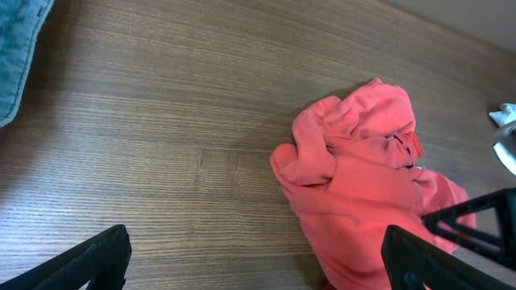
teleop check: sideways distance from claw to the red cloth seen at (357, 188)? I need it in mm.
Right by 92mm
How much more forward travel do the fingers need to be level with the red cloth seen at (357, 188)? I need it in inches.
Around 5.1in
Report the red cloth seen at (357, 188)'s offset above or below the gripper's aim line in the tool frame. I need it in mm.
Down by 69mm
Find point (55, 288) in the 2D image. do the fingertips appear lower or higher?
Higher
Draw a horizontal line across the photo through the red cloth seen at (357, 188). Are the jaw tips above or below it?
Below
